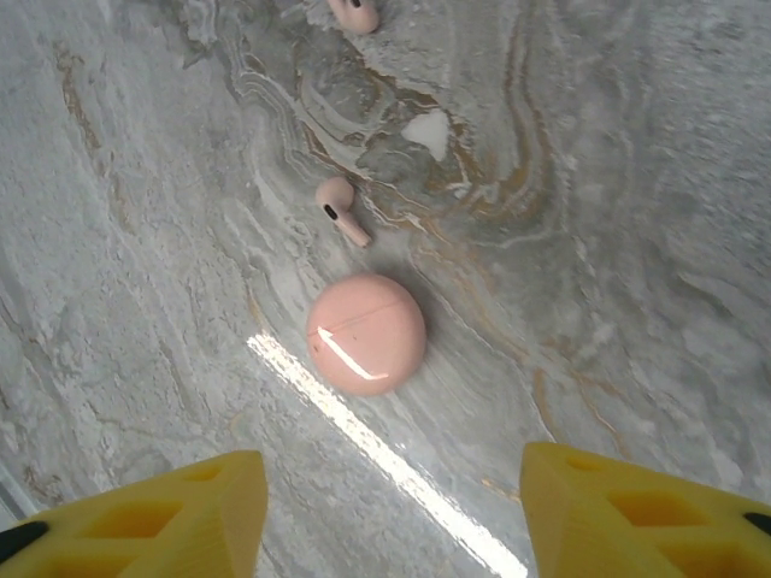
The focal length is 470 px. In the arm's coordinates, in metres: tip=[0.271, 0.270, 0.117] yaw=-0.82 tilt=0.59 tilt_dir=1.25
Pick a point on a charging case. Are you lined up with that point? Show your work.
Charging case: pixel (366, 334)
Going straight down, the gripper lands at: (468, 390)
Offset right in the picture ~ -0.035 m
Offset up in the picture ~ 0.024 m
Picture right, in the arm's axes = (cos(yaw), sin(yaw)) = (cos(-0.82), sin(-0.82)) = (0.682, -0.731)
Picture up, in the arm's axes = (-sin(yaw), cos(yaw)) = (0.731, 0.682)
Move = offset right * picture right + offset up * picture up = -0.035 * (0.682, -0.731) + 0.024 * (0.731, 0.682) = (-0.006, 0.042) m
New position = tip + move = (0.271, 0.270) + (-0.006, 0.042) = (0.265, 0.312) m
Distance to move = sqrt((-0.006)**2 + 0.042**2) = 0.042 m
Lined up (within 0.02 m)? 0.042 >= 0.02, so no
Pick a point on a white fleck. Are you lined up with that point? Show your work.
White fleck: pixel (425, 130)
Going straight down, the gripper lands at: (468, 390)
Offset right in the picture ~ -0.015 m
Offset up in the picture ~ 0.107 m
Picture right, in the arm's axes = (cos(yaw), sin(yaw)) = (cos(-0.82), sin(-0.82)) = (0.682, -0.731)
Picture up, in the arm's axes = (-sin(yaw), cos(yaw)) = (0.731, 0.682)
Move = offset right * picture right + offset up * picture up = -0.015 * (0.682, -0.731) + 0.107 * (0.731, 0.682) = (0.068, 0.084) m
New position = tip + move = (0.271, 0.270) + (0.068, 0.084) = (0.339, 0.354) m
Distance to move = sqrt(0.068**2 + 0.084**2) = 0.108 m
Lined up (within 0.02 m)? 0.108 >= 0.02, so no
